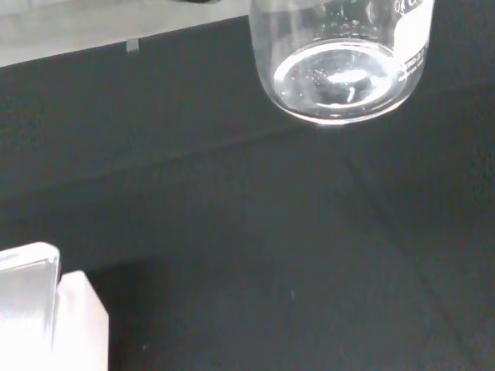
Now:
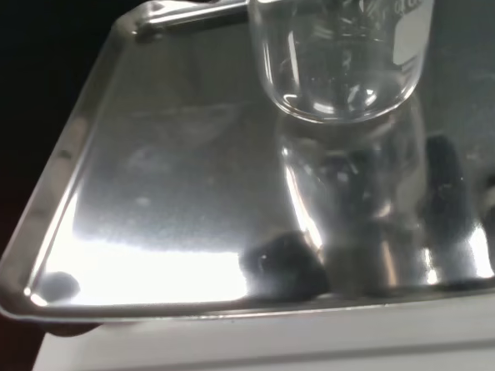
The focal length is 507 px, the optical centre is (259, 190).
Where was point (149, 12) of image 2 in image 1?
out of view
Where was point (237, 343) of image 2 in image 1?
out of view
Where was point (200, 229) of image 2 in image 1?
out of view
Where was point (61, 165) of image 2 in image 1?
out of view
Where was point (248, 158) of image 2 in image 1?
out of view
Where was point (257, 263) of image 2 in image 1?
out of view
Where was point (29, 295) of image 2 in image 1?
out of view
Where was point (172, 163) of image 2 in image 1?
out of view
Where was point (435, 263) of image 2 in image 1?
out of view
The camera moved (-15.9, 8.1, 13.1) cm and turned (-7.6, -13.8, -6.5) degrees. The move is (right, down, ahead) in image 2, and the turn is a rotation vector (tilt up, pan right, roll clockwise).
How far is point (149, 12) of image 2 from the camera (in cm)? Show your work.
Match in image 1: out of view, so can't triangulate
Depth: about 23.7 cm
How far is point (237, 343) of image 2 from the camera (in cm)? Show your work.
Match in image 1: out of view, so can't triangulate
Depth: about 11.8 cm
